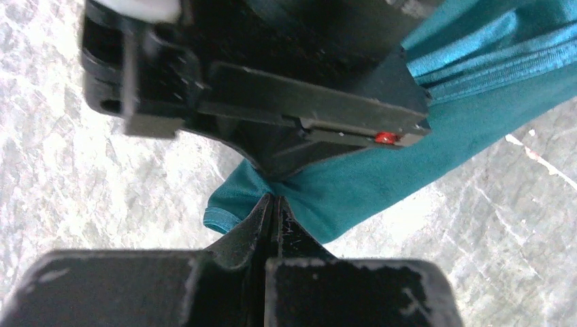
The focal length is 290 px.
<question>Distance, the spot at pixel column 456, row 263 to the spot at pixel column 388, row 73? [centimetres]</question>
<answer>15.4 cm</answer>
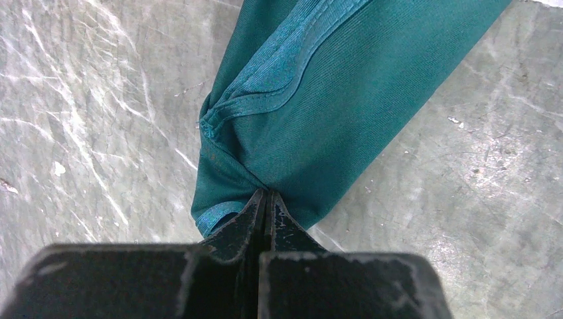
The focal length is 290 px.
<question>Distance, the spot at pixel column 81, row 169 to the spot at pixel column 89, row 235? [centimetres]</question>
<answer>5.6 cm</answer>
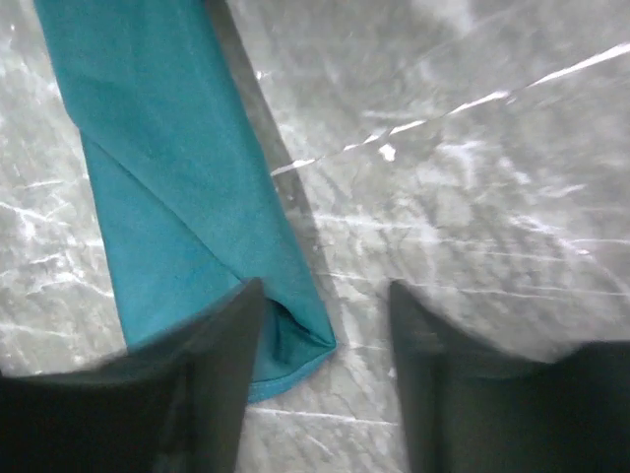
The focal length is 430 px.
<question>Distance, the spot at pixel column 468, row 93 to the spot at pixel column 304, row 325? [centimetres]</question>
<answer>13.8 cm</answer>
